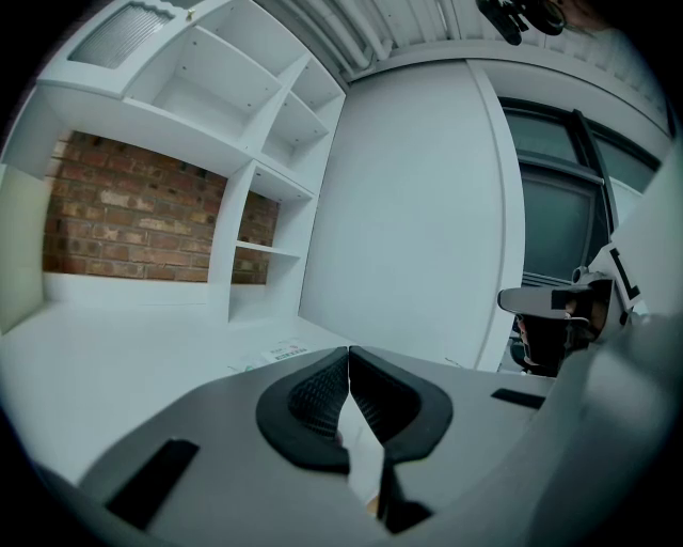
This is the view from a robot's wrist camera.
Q: How far does the camera sit from the spot at pixel (425, 272) in cm? Just the number.
A: 68
Q: Determine whether the spot at pixel (269, 165) is positioned farther from the camera than the spot at pixel (454, 298). Answer yes or no.
A: No
Q: How far into the scene is the spot at pixel (289, 265), counting from the camera in cm? Just the number.
A: 64
Q: At what distance from the camera does the spot at pixel (412, 305) appear in cm? Just the number.
A: 70
Q: Let me check the distance from the spot at pixel (248, 143) to the spot at pixel (454, 298). Answer in cm. Just the number.
A: 97
Q: What's the z-distance of the spot at pixel (197, 248) from the camera in cm? Just the number.
A: 51
Q: depth from camera for the spot at pixel (248, 143)
Answer in cm. Just the number.
A: 40
